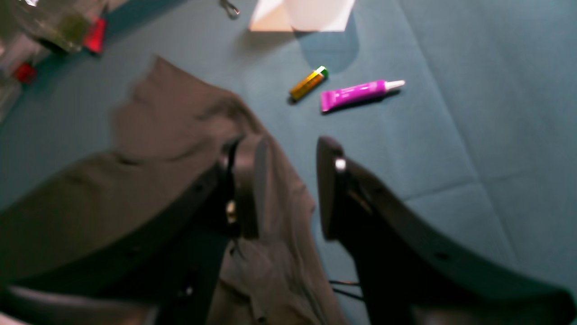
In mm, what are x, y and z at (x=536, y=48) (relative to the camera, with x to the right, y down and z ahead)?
(235, -109, 230)

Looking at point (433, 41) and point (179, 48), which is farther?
point (179, 48)

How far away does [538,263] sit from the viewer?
7.74 inches

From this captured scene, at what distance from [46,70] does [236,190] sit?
634mm

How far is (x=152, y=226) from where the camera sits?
0.066 meters

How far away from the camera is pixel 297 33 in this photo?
1.008ft

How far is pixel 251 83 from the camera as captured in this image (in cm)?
31.3

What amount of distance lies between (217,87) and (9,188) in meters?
0.442

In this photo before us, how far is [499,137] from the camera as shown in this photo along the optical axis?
22.3 cm

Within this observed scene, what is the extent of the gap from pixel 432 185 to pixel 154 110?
1.200 ft

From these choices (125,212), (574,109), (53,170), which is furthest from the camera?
(53,170)

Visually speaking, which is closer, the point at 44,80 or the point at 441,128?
the point at 441,128

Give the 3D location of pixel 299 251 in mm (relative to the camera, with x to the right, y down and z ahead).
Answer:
(10, 87, 245)

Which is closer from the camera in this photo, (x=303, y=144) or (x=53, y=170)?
(x=303, y=144)

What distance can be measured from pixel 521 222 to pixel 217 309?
29.2 cm

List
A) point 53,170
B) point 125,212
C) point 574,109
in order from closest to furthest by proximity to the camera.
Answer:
point 574,109 < point 125,212 < point 53,170

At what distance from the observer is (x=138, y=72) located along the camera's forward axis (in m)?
0.396

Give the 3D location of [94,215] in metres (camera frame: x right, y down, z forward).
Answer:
(-0.247, 0.066, 0.312)

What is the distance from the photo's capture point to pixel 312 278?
0.775 ft

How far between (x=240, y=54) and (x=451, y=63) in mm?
246

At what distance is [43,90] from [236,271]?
21.00 inches

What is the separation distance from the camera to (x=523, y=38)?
23.5cm

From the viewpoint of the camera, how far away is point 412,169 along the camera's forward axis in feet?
0.778
